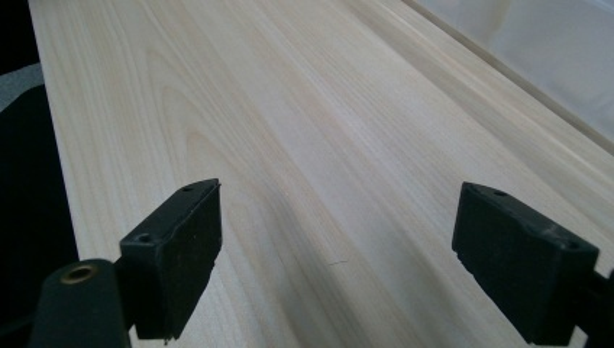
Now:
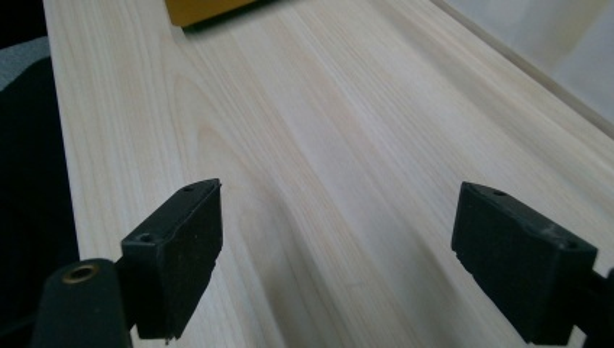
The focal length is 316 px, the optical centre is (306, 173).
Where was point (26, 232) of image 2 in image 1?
[27, 247]
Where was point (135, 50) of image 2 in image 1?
[124, 65]
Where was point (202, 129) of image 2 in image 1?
[189, 134]
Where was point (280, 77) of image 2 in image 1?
[260, 82]
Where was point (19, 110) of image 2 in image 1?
[15, 132]
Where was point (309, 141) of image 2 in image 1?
[289, 138]
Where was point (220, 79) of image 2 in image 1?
[205, 87]
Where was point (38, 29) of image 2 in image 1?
[29, 56]
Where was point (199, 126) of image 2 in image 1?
[187, 132]
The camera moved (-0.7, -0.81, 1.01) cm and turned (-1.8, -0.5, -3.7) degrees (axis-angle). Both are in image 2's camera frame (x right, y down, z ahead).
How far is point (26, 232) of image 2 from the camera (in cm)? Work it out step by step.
Match in image 1: (27, 247)
Lens distortion: small
Corrected for the turn = (27, 247) rotated by (1.8, 0.5, 3.7) degrees = (30, 218)
Shift in y = 218 - 232 = -14 px
Pixels from centre = 218 - 173 = 45 px
Depth = (focal length * move down - pixels from centre * move ahead) / shift = (316 * (-0.81) - 45 * 1.01) / (-14) = (-255.96 - 45.45) / (-14) = -301.41 / (-14) = 21.5 cm
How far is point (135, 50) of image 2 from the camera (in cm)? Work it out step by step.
Match in image 1: (124, 65)
Lens distortion: small
Corrected for the turn = (124, 65) rotated by (1.8, 0.5, 3.7) degrees = (133, 43)
Shift in y = 43 - 50 = -7 px, too small to triangulate
Depth ≈ 19.6 cm
